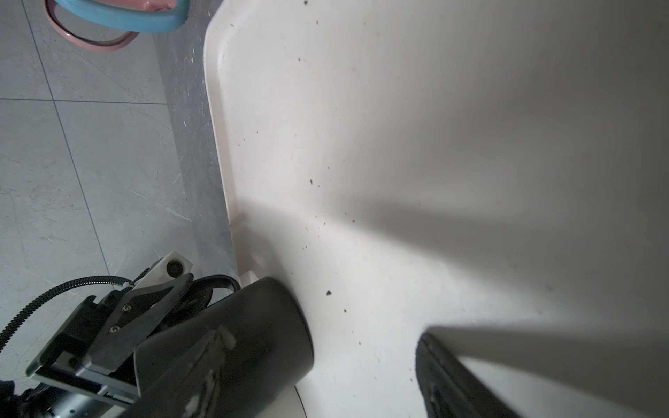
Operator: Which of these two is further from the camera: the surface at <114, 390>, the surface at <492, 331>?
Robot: The surface at <114, 390>.
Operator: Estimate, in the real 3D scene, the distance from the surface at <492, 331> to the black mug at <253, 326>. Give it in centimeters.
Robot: 14.4 centimetres.
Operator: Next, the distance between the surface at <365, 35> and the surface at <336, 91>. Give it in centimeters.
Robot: 2.2 centimetres.
